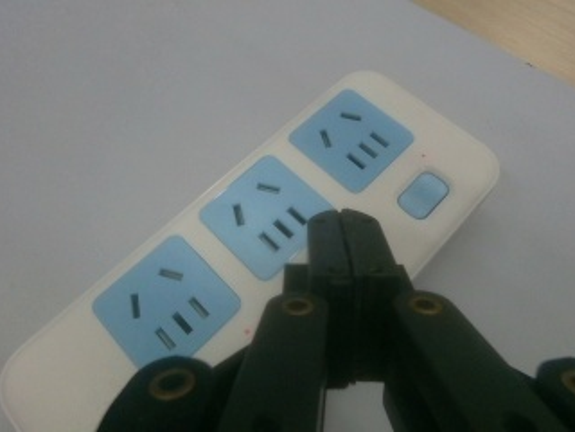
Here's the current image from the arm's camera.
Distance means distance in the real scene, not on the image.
| Euclidean the point at (x=351, y=108)–the point at (x=203, y=128) | 0.071 m |
| lens-to-point at (x=351, y=108) distance | 0.147 m |
| the point at (x=53, y=128) depth | 0.184 m |
